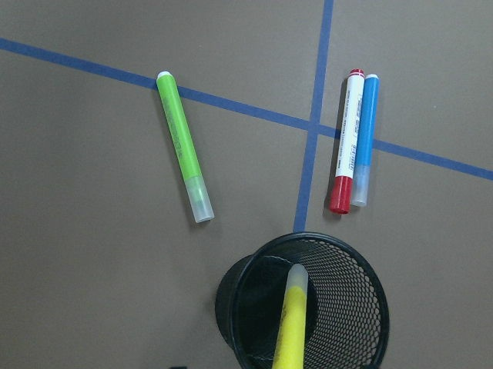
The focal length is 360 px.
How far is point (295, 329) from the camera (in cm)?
20.3
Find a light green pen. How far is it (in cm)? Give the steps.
Position in the image: (166, 84)
Edge pixels: (162, 71), (205, 220)
Apparent span = √((205 - 162)² + (220 - 71)²) = 155 px
True span ≈ 13.2 cm
Distance from the camera = focal length · true span / apparent span = 360 · 13.2 / 155 = 30.7 cm
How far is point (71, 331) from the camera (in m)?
0.25
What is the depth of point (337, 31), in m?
0.37
